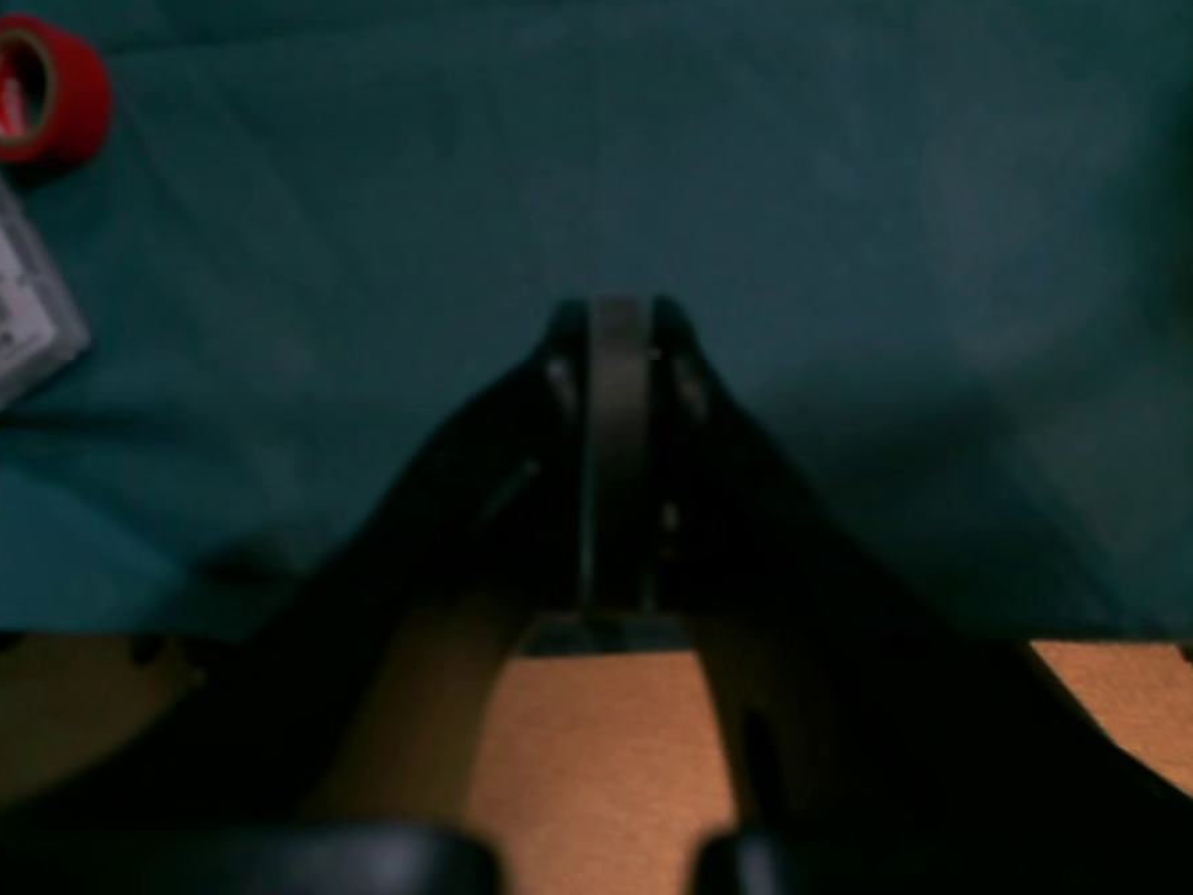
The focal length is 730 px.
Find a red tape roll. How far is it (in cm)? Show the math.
Location: (36, 83)
Edge pixels: (29, 163), (46, 22)
Span in pixels = sqrt((46 - 29)**2 + (163 - 22)**2) = 142 px
Actual span ~ 4.5 cm
Distance from the camera = focal length * actual span / span in pixels = 730 * 4.5 / 142 = 23.1 cm
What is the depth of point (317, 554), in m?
0.230
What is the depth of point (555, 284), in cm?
20.5
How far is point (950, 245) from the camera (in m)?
0.175
